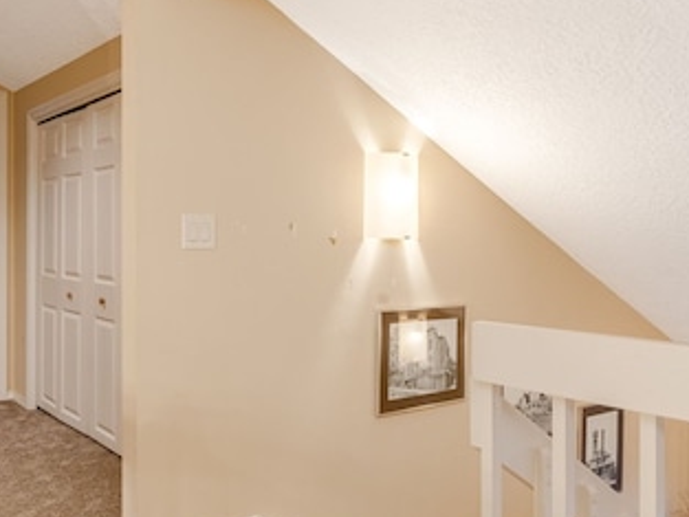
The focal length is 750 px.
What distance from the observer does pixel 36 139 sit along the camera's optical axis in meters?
4.48

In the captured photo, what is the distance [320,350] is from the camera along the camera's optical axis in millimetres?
2974

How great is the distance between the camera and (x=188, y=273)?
100 inches

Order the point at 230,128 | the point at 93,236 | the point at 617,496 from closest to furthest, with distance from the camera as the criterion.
the point at 617,496 < the point at 230,128 < the point at 93,236

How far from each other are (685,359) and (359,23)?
73.0 inches

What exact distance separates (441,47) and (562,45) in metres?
0.45

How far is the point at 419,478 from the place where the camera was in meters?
3.42

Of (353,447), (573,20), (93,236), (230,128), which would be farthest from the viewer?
(93,236)

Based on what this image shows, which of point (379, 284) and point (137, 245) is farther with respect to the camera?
point (379, 284)

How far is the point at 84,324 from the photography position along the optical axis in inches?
155

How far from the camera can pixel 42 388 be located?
4.35 metres

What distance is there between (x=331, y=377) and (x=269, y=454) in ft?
1.34

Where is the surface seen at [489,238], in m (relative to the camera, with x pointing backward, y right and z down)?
(-3.63, 0.70, -0.09)

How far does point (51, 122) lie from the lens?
4.33 meters

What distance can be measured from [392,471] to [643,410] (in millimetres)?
2202

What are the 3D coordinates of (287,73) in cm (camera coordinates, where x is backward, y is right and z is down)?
(-283, -21, -69)

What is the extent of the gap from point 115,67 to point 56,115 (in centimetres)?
79

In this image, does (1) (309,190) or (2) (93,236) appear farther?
(2) (93,236)

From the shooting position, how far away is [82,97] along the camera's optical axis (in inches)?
153

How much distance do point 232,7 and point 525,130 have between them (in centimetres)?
115

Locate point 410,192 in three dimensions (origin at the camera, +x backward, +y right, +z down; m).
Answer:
(-3.16, 0.28, -0.28)

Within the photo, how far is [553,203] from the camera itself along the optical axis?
10.7 ft

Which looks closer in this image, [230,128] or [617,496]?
[617,496]
